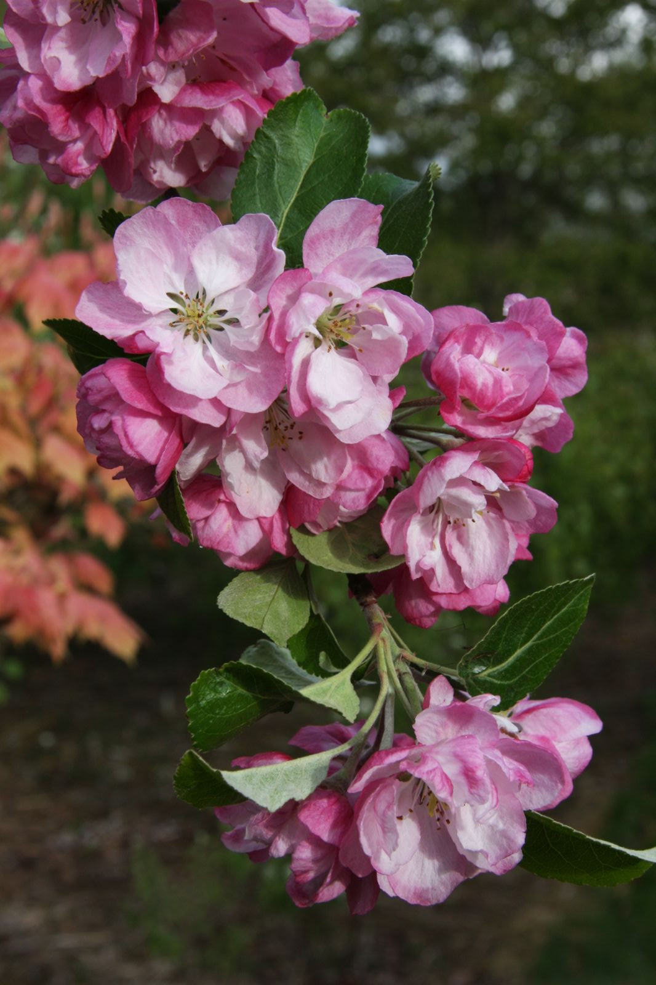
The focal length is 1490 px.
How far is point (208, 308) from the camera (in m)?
0.292
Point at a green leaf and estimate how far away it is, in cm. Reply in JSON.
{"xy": [300, 165], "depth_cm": 31.7}
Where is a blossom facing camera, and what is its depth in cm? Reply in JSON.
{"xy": [454, 797], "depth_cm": 28.4}
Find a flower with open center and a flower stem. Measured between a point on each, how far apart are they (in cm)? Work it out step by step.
Flower with open center: at (346, 322), depth: about 29.2 cm
Flower stem: at (431, 438), depth: about 31.7 cm
Gap in the image plane: about 2.8 cm
Depth gap = 31.7 - 29.2 = 2.5 cm
Distance = sqrt(gap in the image plane^2 + depth gap^2) = sqrt(2.8^2 + 2.5^2) = 3.8 cm
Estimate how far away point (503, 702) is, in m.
0.313
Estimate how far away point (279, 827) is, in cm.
30.7
